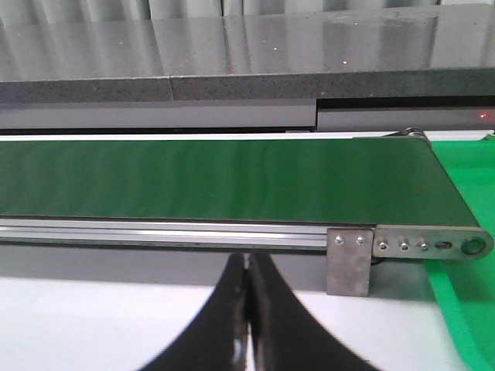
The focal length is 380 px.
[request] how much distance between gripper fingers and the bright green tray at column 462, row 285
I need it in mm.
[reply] 268
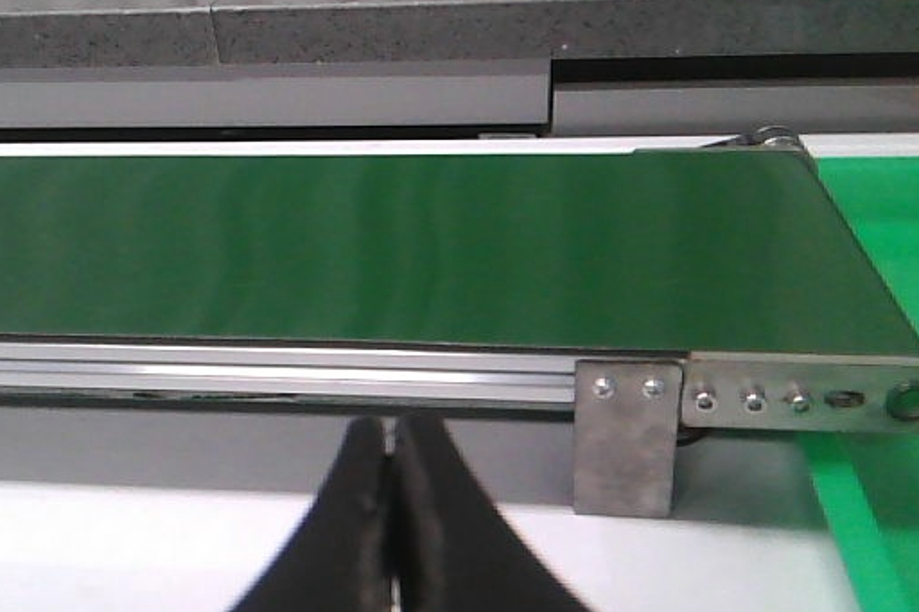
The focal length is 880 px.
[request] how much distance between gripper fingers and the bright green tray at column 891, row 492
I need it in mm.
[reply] 269
